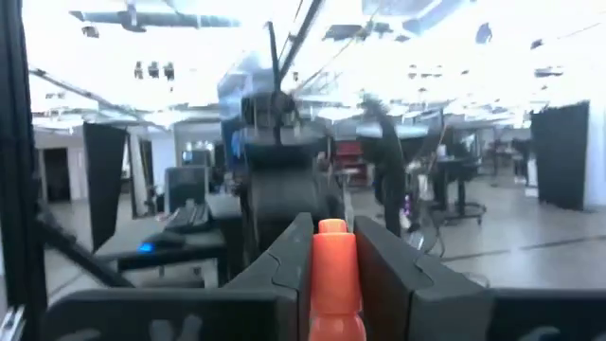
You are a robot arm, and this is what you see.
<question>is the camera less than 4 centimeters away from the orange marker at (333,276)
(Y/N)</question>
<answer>N</answer>
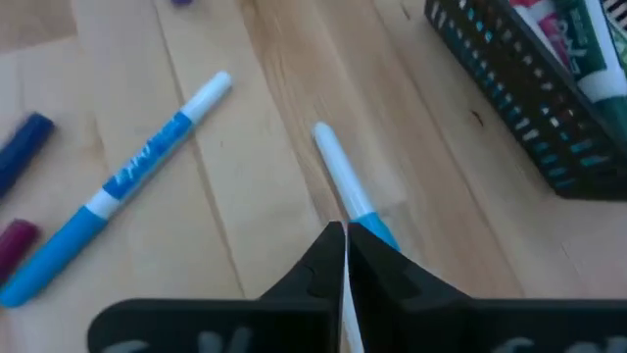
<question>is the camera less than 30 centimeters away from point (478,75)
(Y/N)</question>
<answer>Y</answer>
